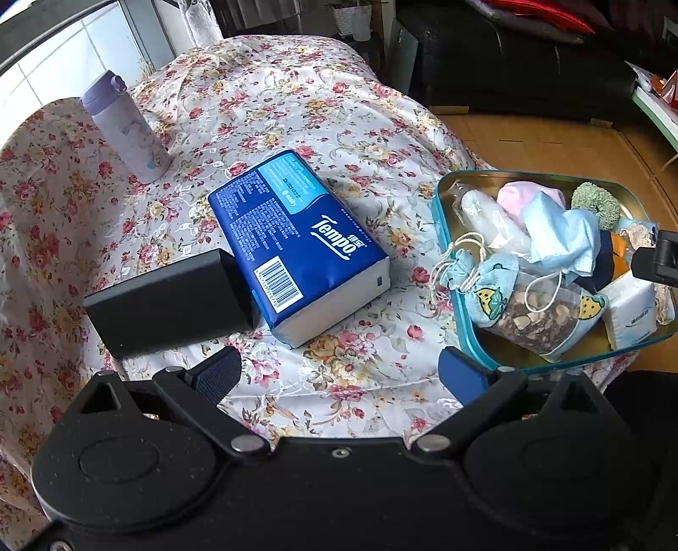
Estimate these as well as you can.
<question>How far back from the lens is the floral cloth at 297,98? Roughly is fine.</question>
<answer>419mm</answer>
<question>distance from camera to the drawstring pouch at 521,305? Roughly is fine.</question>
<answer>181mm</answer>
<question>The black box at 170,303 — depth? Roughly is fine.</question>
<answer>226mm</answer>
<question>For this image, determine the depth of the blue tissue pack at 297,242. Roughly is fine.</question>
<answer>217mm</answer>
<question>Compared with the purple bottle at 127,127, is pixel 572,137 farther from the camera? Answer yes or no.</question>
<answer>Yes</answer>
<question>Please determine how far apart pixel 414,198 and the blue tissue pack at 297,242 are. Roughly is fine.</question>
<answer>131mm</answer>
